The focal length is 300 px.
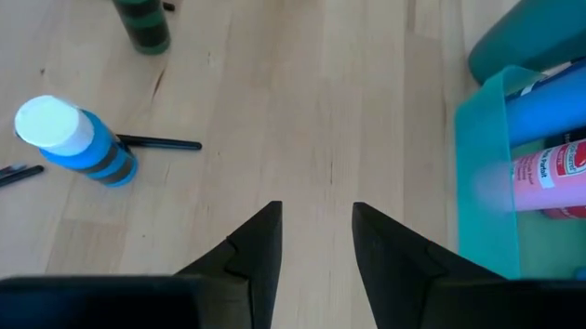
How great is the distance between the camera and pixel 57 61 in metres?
0.248

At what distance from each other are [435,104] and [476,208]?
0.117 metres

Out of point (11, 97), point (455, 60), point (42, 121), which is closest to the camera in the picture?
point (42, 121)

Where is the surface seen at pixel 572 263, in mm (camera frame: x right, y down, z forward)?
(293, 104, 315)

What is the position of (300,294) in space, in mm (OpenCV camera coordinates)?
(7, 107, 248)

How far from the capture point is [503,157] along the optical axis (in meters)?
0.250

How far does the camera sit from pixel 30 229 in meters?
0.217

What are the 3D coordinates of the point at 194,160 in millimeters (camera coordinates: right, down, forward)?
(-83, -4, 254)

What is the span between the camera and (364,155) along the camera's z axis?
291mm

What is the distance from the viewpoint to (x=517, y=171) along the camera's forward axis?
0.262 meters

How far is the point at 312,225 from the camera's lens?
0.866 ft

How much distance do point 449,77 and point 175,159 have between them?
0.303m

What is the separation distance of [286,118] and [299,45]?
3.20 inches

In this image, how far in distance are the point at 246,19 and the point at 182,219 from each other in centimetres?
20.1

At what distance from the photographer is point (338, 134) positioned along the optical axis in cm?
29.0

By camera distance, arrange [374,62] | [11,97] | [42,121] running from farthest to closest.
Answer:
1. [374,62]
2. [11,97]
3. [42,121]

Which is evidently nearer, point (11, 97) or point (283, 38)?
point (11, 97)

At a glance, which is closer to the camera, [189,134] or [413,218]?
[189,134]

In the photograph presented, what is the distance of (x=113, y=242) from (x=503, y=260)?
0.992ft

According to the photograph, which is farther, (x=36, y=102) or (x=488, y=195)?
(x=488, y=195)

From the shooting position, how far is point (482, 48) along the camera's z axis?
32.5cm

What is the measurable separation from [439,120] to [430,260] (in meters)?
0.293

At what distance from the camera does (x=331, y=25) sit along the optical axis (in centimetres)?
31.8
